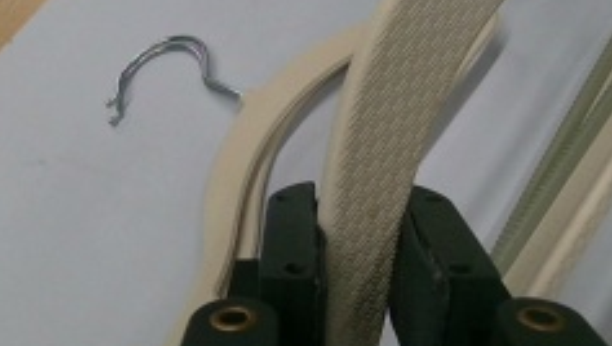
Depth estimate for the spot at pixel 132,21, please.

The depth is 30 cm.

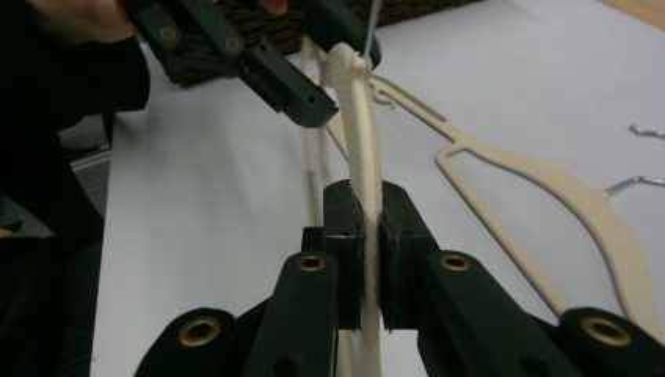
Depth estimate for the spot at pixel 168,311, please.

The depth is 20 cm.

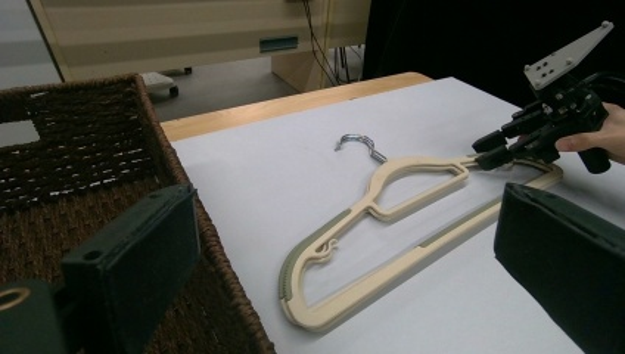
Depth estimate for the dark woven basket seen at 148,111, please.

The depth is 25 cm.

